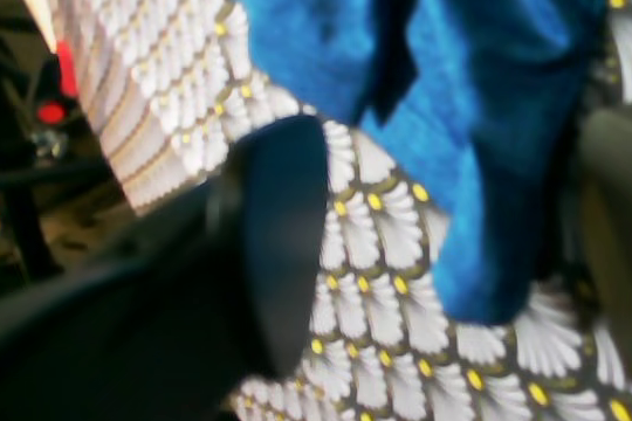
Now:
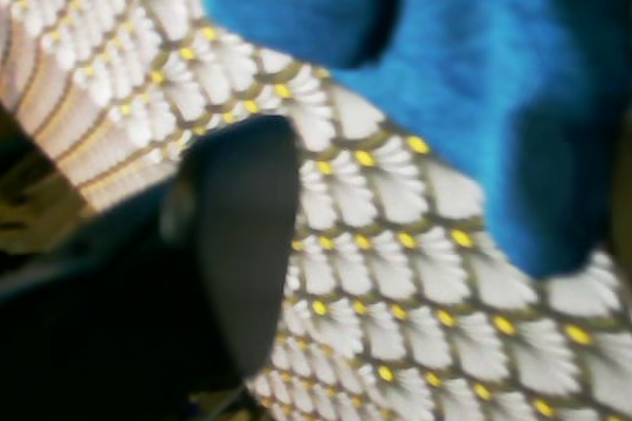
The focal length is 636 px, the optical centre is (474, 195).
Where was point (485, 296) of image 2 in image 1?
[460, 347]
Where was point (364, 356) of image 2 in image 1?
[350, 400]
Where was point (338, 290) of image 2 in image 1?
[337, 331]
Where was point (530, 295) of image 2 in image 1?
[500, 349]
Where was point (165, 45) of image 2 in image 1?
[230, 81]
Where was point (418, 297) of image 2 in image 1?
[403, 344]
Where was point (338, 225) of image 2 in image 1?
[345, 265]
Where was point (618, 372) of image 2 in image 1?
out of view
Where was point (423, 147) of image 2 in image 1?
[424, 195]
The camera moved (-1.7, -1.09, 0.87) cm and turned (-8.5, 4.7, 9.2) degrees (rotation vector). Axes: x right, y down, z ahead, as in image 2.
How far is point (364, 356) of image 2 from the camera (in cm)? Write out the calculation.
In image 1: (350, 400)
Lens distortion: small
Corrected for the turn = (350, 400) rotated by (8.5, -4.7, -9.2) degrees = (327, 323)
Disparity in x = 327 - 364 = -37 px
Pixels from centre = 327 - 474 = -147 px
Depth = (focal length * move right - pixels from centre * move ahead) / disparity = (636 * (-1.7) - (-147) * 0.87) / (-37) = (-1081.2 - (-127.89)) / (-37) = -953.31 / (-37) = 25.8 cm
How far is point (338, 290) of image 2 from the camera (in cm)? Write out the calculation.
In image 1: (337, 331)
Lens distortion: small
Corrected for the turn = (337, 331) rotated by (8.5, -4.7, -9.2) degrees = (301, 261)
Disparity in x = 301 - 338 = -37 px
Pixels from centre = 301 - 474 = -173 px
Depth = (focal length * move right - pixels from centre * move ahead) / disparity = (636 * (-1.7) - (-173) * 0.87) / (-37) = (-1081.2 - (-150.51)) / (-37) = -930.69 / (-37) = 25.2 cm
